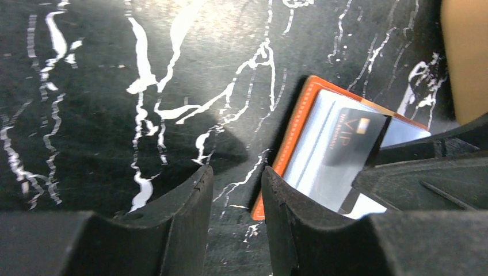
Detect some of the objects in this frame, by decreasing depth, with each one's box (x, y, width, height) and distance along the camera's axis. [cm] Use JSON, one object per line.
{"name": "brown cardboard box", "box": [441, 0, 47, 124], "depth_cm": 17.1}
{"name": "white tray with orange rim", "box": [273, 76, 157, 142], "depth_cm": 16.2}

